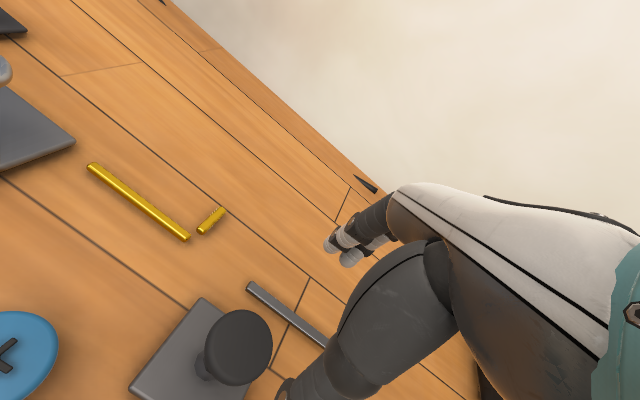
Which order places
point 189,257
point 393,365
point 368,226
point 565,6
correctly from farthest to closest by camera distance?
1. point 565,6
2. point 189,257
3. point 368,226
4. point 393,365

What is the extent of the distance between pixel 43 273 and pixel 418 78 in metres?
0.771

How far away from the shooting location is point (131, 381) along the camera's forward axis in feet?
0.744

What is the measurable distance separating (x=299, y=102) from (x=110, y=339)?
0.742 metres

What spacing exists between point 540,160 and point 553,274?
86.1 cm

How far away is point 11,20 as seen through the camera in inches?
13.12

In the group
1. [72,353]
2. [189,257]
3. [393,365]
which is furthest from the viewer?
[189,257]

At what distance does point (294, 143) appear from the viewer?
22.33 inches

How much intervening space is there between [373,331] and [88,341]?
0.259m

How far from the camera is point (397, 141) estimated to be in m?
0.812

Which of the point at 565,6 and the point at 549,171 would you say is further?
the point at 549,171

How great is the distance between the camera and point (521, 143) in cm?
71.5

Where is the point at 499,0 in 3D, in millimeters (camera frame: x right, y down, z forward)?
(377, -419, 585)

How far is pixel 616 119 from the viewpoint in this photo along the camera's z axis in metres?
0.630

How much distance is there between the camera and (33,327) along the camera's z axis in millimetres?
187

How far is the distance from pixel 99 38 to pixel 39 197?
293mm

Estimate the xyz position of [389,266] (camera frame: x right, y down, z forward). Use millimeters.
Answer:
(21, 20, 85)

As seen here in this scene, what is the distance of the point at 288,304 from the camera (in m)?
0.351

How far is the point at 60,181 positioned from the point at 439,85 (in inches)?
29.64

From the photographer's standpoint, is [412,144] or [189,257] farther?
[412,144]

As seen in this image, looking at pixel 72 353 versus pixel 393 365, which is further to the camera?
pixel 72 353

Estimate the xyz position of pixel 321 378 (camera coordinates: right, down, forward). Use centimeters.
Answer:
(0.1, 6.2, 9.6)

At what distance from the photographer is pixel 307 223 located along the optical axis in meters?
0.456
